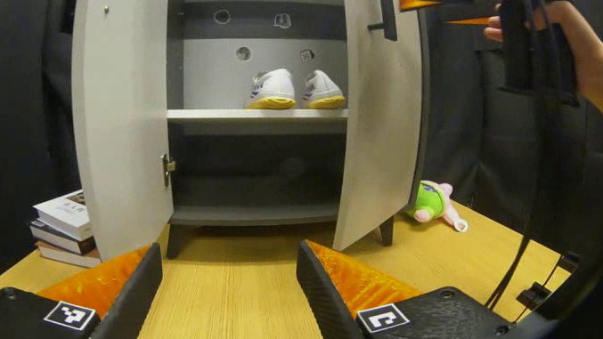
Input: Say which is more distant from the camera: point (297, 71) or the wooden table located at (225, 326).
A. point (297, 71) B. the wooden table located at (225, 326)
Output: A
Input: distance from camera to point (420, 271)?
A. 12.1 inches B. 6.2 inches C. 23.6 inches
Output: C
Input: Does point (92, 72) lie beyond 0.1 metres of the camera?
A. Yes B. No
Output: A
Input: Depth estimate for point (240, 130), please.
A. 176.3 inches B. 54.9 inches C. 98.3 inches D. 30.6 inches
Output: D
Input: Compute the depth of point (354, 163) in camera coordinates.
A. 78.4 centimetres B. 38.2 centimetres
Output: B
